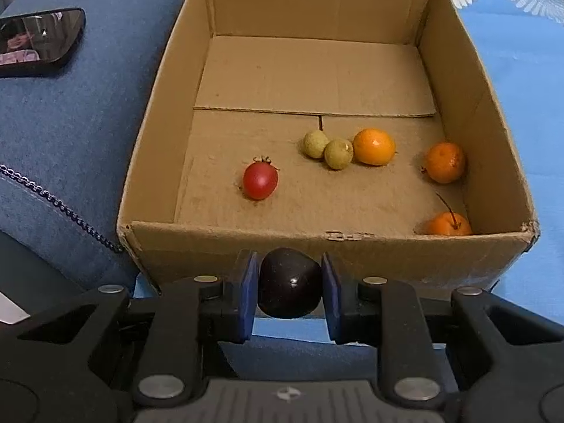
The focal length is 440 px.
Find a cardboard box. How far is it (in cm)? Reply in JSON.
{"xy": [226, 243], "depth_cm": 26.3}
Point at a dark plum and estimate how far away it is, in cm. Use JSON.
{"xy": [290, 289], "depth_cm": 13.3}
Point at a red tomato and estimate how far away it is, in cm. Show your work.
Position in the image: (259, 180)
Edge pixels: (259, 158), (259, 201)
Size in pixels = 201 - 158 = 43 px
Real size ≈ 3.8 cm
Depth = focal length · real size / size in pixels = 440 · 3.8 / 43 = 38.9 cm
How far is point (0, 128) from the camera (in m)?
0.27
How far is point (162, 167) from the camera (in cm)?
35.1
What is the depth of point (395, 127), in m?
0.46
